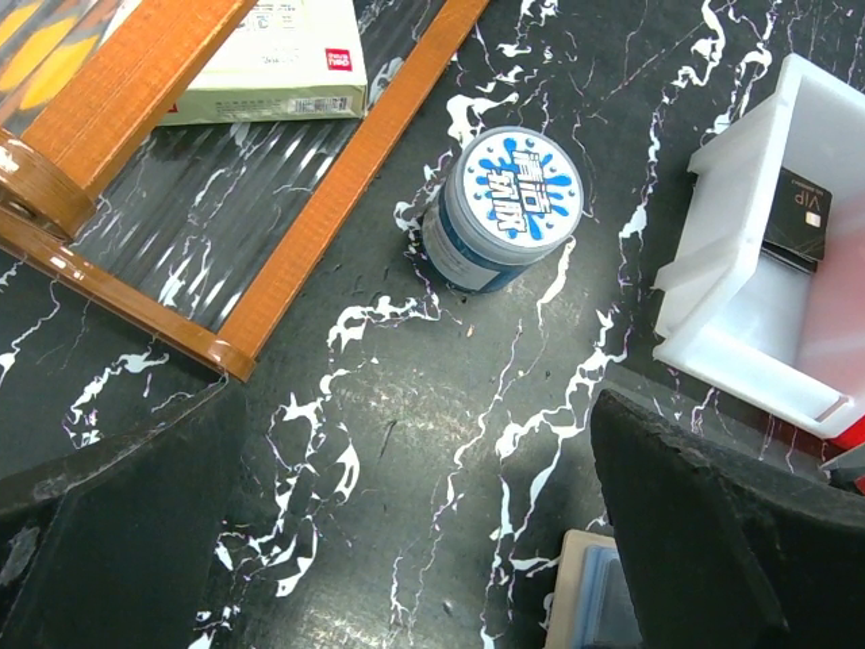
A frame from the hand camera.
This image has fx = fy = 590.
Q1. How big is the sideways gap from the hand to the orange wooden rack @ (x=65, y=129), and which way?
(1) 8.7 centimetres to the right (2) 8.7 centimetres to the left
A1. (2) 8.7 centimetres to the left

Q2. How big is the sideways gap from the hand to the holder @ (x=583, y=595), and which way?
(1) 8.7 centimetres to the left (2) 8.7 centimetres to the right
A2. (2) 8.7 centimetres to the right

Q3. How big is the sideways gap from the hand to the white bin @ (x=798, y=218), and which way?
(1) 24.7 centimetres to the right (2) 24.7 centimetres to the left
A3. (1) 24.7 centimetres to the right

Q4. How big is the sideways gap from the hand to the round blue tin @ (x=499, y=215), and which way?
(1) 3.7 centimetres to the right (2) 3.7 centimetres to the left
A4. (1) 3.7 centimetres to the right

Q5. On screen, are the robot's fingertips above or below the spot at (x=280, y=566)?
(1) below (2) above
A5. (2) above

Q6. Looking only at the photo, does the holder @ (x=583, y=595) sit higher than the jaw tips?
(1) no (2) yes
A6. (1) no

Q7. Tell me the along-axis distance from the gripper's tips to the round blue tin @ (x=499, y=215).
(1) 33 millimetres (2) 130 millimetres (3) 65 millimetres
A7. (2) 130 millimetres

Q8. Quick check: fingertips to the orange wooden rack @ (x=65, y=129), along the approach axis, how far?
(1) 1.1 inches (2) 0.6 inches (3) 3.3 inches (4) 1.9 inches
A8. (4) 1.9 inches

